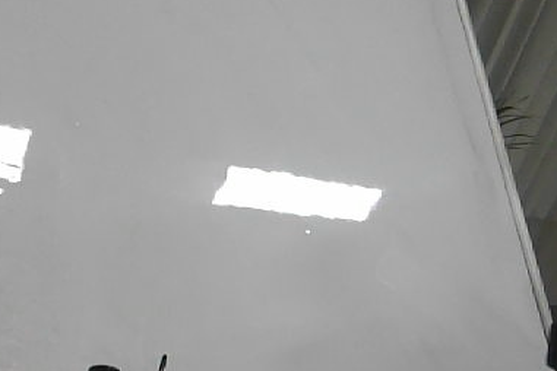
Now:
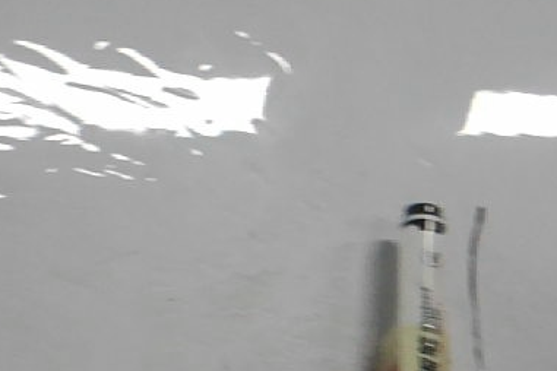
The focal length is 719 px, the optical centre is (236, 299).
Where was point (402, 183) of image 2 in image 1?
[94, 337]
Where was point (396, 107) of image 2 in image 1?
[92, 267]
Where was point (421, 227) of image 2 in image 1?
out of view
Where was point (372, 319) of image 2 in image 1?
out of view
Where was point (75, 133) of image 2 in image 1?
out of view
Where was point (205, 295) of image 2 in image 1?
out of view
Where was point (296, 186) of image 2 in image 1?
out of view
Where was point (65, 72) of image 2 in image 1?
out of view
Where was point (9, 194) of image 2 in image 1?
out of view
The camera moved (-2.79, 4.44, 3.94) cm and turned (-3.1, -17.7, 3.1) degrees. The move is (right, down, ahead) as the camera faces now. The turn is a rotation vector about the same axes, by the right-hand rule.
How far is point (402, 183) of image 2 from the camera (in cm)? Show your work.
Same point in image 1: (94, 337)
Lens distortion: small
Without the rotation = (94, 337) rotated by (3.1, 17.7, -3.1) degrees = (319, 299)
Disparity in y = 299 − 183 = 116 px
Pixels from centre = 299 − 299 = 0 px
Depth = (focal length × move down − pixels from centre × move ahead) ÷ disparity = (719 × 4.44 − 0 × 3.94) ÷ 116 = (3192.36 − 0) ÷ 116 = 3192.36 ÷ 116 = 27.5 cm
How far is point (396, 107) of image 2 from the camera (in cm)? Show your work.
Same point in image 1: (92, 267)
Lens distortion: small
Without the rotation = (92, 267) rotated by (3.1, 17.7, -3.1) degrees = (314, 230)
Disparity in y = 230 − 107 = 123 px
Pixels from centre = 230 − 299 = -69 px
Depth = (focal length × move down − pixels from centre × move ahead) ÷ disparity = (719 × 4.44 − (-69) × 3.94) ÷ 123 = (3192.36 − (-271.86)) ÷ 123 = 3464.22 ÷ 123 = 28.2 cm
